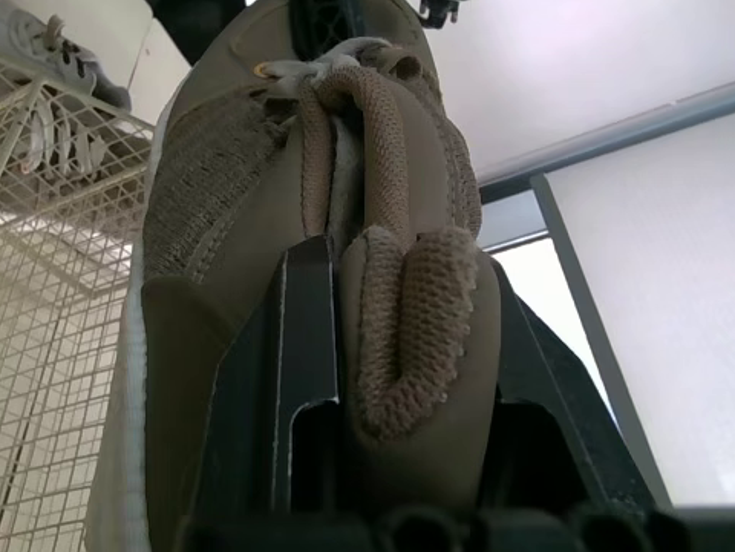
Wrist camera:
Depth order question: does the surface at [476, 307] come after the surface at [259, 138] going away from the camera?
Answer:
no
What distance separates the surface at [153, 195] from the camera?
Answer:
About 13.3 cm.
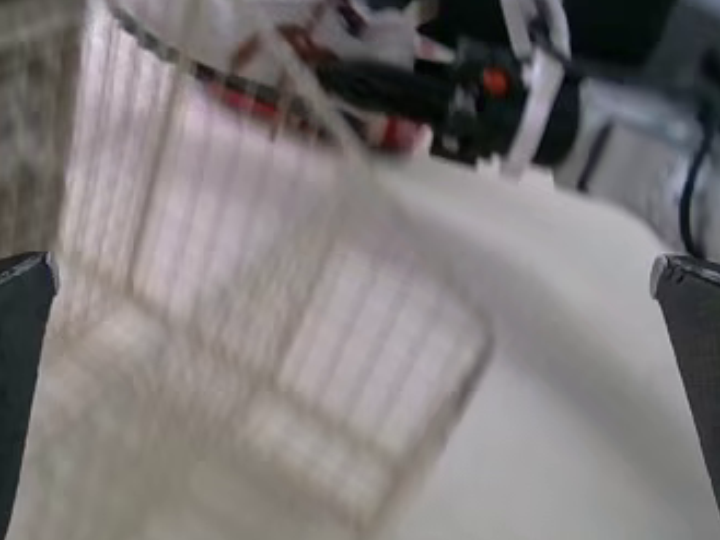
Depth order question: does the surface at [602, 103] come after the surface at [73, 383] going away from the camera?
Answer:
yes
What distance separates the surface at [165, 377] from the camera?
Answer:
About 36.8 cm.
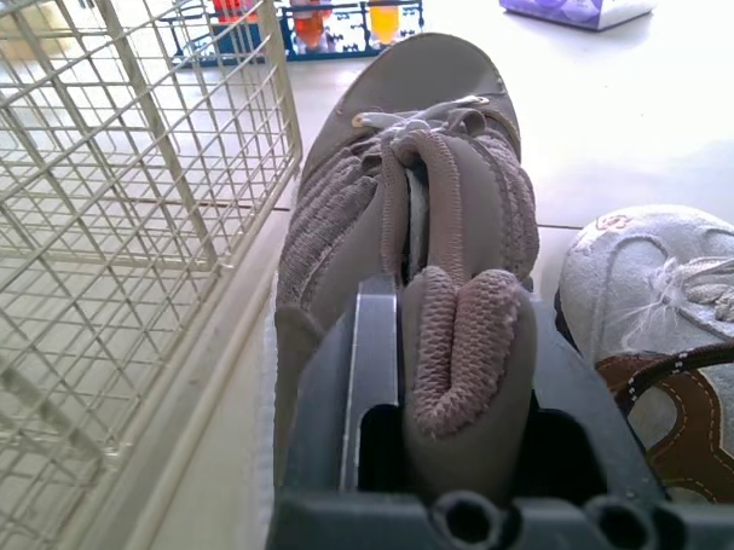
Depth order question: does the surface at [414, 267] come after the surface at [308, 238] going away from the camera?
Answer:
no
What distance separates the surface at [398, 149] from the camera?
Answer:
About 11.0 cm.
